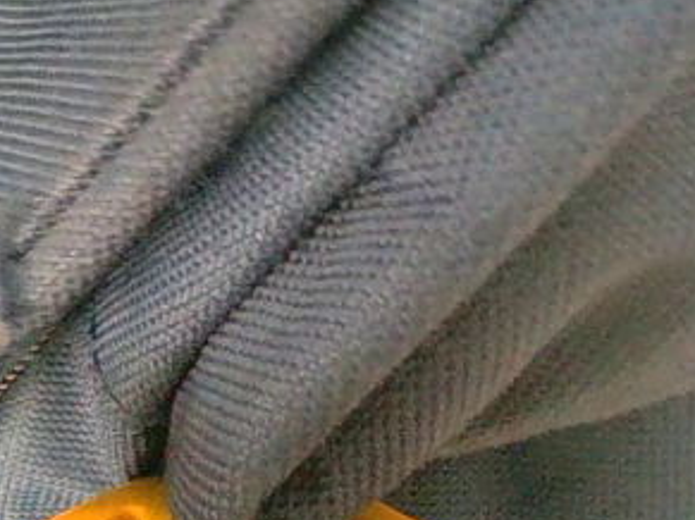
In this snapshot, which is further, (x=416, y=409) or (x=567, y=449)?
(x=567, y=449)

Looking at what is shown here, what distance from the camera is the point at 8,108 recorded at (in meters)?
0.08

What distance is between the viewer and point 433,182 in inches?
2.69

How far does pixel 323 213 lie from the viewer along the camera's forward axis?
2.83 inches

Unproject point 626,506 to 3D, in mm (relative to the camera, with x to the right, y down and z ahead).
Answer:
(31, 27, 110)

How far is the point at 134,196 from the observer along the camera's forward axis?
7.6 centimetres

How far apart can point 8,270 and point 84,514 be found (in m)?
0.02

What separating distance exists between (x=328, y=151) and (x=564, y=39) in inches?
0.72

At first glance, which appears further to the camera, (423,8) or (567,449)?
(567,449)

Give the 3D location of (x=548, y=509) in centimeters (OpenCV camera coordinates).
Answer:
(2.2, 2.8, 11.1)

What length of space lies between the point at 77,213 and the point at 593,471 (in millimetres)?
65

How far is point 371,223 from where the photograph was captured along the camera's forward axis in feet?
0.23

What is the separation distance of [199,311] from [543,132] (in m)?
0.03

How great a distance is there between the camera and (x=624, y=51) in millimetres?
65

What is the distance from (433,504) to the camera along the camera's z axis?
0.354ft

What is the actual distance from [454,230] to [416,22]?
15 mm

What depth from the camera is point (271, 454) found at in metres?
0.07

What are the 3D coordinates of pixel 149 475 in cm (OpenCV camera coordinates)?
(-1.9, 2.0, 8.8)

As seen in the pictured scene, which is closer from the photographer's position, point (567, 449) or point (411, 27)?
point (411, 27)

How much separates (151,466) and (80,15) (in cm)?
4.2

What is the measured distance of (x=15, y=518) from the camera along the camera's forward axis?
9.4 cm
